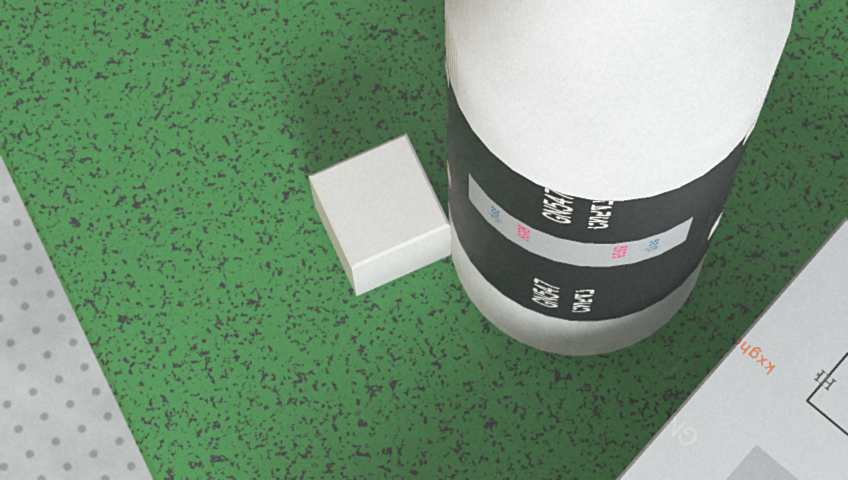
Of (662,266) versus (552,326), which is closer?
(662,266)

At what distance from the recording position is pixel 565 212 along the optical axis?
0.524m

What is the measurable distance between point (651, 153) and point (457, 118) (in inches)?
2.50

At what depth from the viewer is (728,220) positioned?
0.666 m

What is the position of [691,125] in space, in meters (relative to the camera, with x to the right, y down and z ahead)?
(0.056, -0.024, 0.475)

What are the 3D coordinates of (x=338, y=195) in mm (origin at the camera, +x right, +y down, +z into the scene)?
(-24, -13, 638)

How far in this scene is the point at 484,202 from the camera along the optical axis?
0.556 metres

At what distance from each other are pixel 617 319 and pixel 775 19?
160 millimetres

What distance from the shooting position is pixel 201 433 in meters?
0.650

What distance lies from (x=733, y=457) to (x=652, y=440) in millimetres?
21

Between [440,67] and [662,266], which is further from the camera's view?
[440,67]

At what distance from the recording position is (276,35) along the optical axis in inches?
26.97

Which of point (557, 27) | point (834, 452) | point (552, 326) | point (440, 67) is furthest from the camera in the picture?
point (440, 67)

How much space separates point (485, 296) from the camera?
0.637 m

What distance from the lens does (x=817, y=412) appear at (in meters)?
0.578

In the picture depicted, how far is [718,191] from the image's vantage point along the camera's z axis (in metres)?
0.544

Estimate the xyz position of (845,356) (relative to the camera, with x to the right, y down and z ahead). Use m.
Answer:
(0.109, 0.030, 0.582)

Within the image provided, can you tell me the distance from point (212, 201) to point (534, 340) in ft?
0.346

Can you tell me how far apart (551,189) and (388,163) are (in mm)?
135

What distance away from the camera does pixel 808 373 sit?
1.906ft

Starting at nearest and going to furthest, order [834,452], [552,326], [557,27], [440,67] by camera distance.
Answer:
[557,27]
[834,452]
[552,326]
[440,67]

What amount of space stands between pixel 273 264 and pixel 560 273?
12.0 cm

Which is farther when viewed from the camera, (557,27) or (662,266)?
(662,266)
